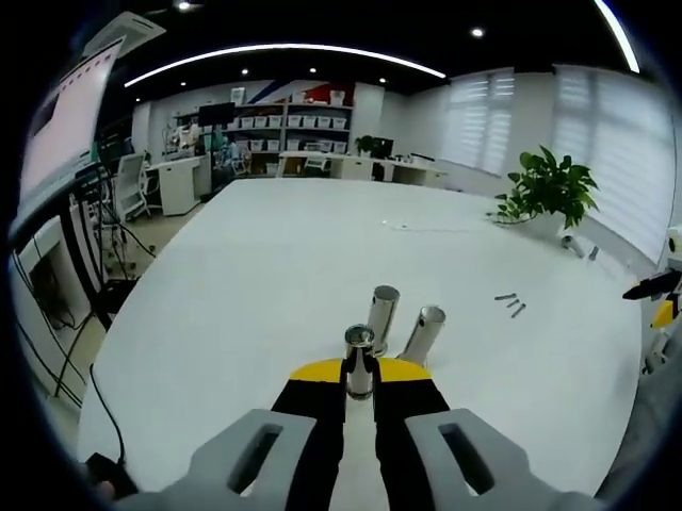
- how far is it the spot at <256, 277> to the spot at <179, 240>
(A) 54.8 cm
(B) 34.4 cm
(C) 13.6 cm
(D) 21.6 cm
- (D) 21.6 cm
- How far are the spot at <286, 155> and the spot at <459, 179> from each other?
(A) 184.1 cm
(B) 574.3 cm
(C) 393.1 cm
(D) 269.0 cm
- (D) 269.0 cm
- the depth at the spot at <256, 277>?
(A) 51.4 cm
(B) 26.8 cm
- (B) 26.8 cm
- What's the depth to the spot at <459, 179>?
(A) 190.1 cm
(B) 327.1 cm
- (B) 327.1 cm
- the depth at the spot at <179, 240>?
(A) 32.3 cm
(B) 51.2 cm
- (A) 32.3 cm
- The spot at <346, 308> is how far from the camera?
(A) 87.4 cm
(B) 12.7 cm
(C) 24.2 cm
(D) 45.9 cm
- (C) 24.2 cm
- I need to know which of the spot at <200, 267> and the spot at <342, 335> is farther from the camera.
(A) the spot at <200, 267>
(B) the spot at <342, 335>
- (A) the spot at <200, 267>
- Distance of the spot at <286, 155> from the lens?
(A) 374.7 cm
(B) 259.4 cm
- (B) 259.4 cm
